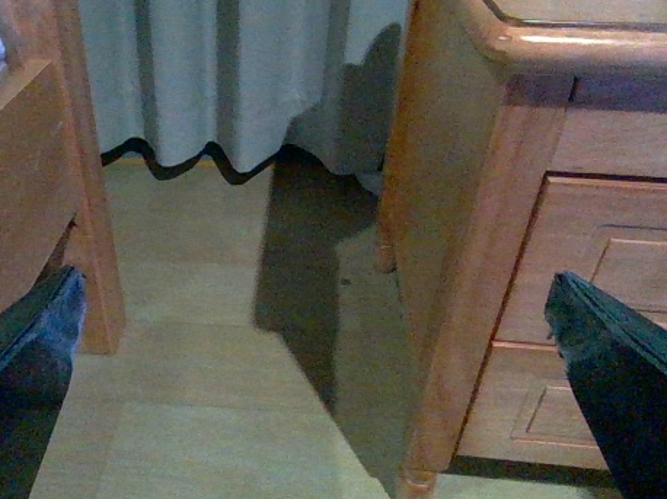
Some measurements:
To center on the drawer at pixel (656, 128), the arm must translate right.
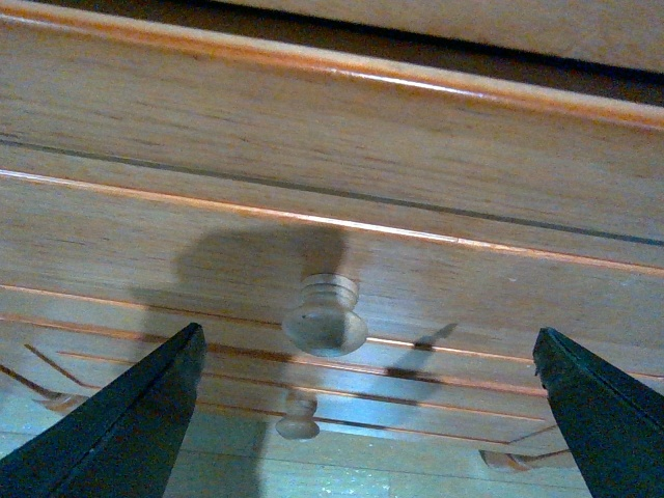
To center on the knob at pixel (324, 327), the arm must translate left.
